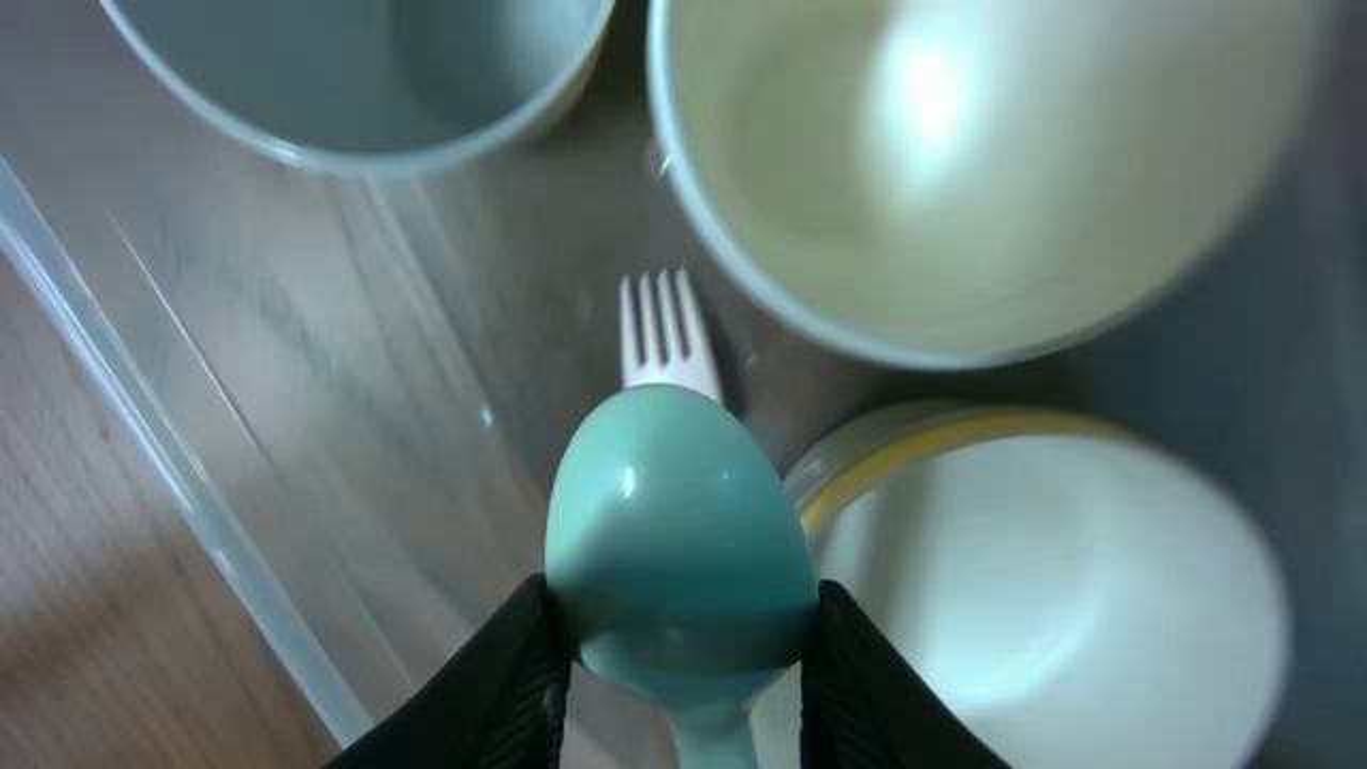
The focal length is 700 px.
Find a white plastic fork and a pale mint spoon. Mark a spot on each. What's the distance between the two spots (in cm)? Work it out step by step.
White plastic fork: pixel (676, 362), depth ~ 19.7 cm
Pale mint spoon: pixel (680, 575), depth ~ 8.1 cm
Difference across the image ~ 2.8 cm
Depth difference = 19.7 - 8.1 = 11.6 cm
Straight-line distance = sqrt(difference across the image**2 + depth difference**2) = sqrt(2.8**2 + 11.6**2) = 11.9 cm
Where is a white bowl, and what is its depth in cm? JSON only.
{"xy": [966, 167], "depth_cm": 17.8}
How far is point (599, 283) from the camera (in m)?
0.195
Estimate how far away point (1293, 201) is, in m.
0.195
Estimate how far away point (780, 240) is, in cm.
18.8
